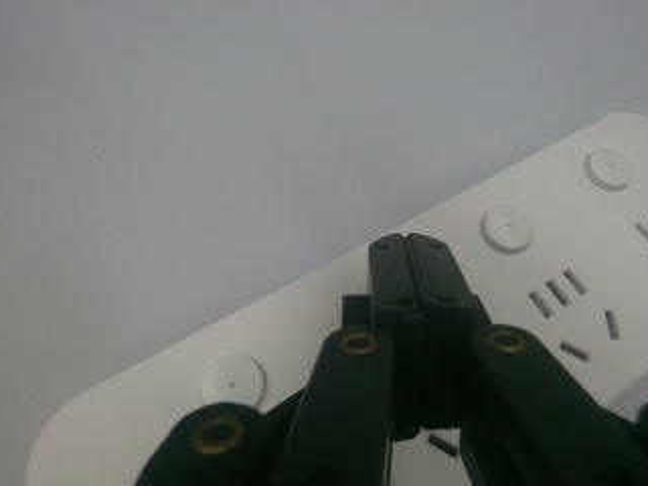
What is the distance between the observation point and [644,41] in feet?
0.662

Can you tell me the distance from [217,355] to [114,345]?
52 millimetres

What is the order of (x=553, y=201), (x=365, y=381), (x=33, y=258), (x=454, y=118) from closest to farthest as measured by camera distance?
(x=365, y=381), (x=553, y=201), (x=33, y=258), (x=454, y=118)

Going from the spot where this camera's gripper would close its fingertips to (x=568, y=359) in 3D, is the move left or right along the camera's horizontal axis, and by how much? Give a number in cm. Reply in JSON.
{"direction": "right", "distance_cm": 4.6}

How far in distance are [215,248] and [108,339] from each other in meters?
0.044

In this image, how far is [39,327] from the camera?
146 mm

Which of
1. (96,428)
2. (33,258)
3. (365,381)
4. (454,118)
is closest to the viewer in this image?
(365,381)

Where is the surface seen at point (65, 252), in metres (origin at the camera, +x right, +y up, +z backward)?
(-0.088, -0.003, -0.156)

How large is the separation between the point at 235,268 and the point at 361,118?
80 mm

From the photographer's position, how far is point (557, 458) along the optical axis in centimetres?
4.6

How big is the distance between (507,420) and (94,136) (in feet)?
0.583

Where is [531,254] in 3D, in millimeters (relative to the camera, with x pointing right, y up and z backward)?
(59, -3, -120)

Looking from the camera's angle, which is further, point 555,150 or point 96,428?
point 555,150

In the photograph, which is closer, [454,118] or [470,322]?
[470,322]

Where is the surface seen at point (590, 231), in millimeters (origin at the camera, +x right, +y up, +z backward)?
(78, 3, -123)

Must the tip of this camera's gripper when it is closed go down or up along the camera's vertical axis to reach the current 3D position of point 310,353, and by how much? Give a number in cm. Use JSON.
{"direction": "down", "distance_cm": 2.1}

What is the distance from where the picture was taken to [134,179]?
0.169 m

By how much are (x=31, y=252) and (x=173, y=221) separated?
0.047 m

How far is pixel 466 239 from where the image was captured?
0.403 ft

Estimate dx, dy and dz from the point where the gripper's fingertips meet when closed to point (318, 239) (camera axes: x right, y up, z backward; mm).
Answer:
(-19, 8, -47)

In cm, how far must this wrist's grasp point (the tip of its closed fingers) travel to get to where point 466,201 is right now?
3.6

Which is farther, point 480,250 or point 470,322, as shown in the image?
point 480,250

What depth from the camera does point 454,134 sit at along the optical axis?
178 millimetres

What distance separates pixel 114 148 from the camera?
0.573ft

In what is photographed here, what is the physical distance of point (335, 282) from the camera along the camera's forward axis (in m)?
0.118

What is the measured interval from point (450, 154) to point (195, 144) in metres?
0.101

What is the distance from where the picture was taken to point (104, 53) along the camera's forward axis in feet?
0.641
